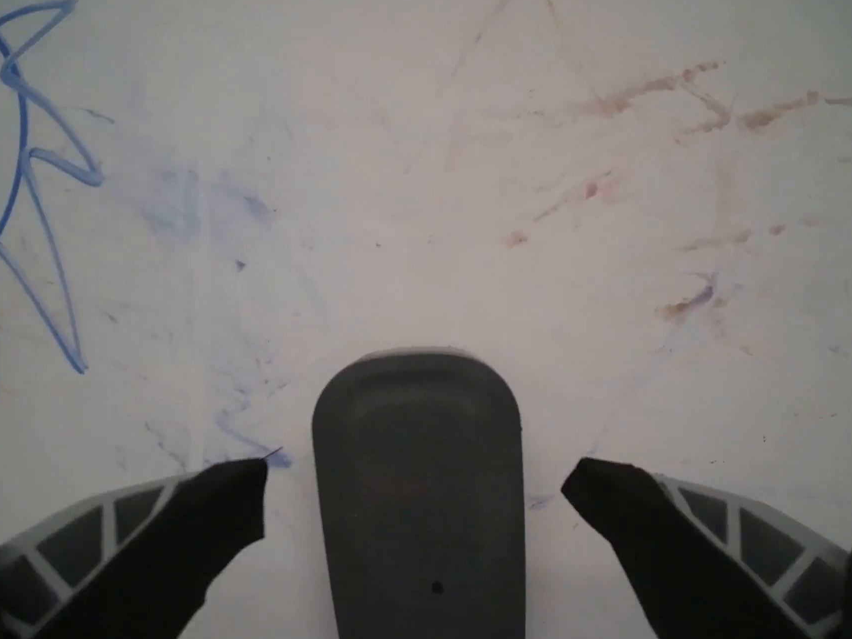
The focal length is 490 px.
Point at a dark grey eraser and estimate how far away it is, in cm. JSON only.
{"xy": [416, 531], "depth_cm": 13.7}
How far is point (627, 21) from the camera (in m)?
0.134
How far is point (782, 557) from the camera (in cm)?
6.1
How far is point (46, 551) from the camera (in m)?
0.062
